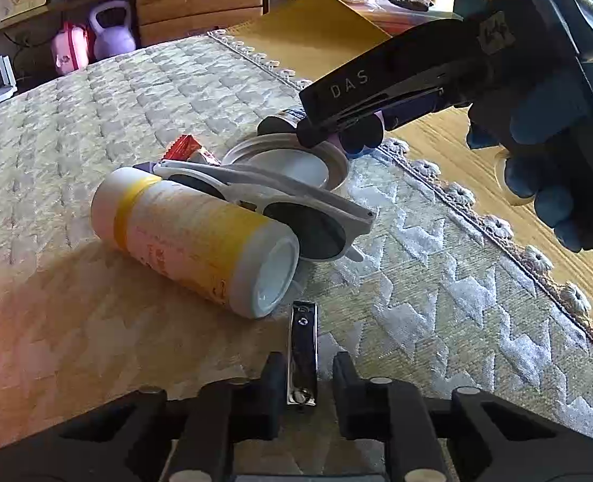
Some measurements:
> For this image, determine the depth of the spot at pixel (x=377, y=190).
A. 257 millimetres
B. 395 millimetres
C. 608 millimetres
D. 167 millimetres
A
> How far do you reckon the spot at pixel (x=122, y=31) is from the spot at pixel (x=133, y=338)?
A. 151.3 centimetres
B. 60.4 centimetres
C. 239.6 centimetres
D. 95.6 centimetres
A
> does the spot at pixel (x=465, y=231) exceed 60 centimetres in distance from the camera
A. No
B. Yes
A
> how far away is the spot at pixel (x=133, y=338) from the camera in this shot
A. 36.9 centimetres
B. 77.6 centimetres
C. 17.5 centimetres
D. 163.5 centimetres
C
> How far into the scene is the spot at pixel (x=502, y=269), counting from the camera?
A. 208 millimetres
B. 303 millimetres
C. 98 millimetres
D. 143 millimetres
A
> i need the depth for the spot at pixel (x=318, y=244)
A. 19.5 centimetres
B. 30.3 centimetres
A
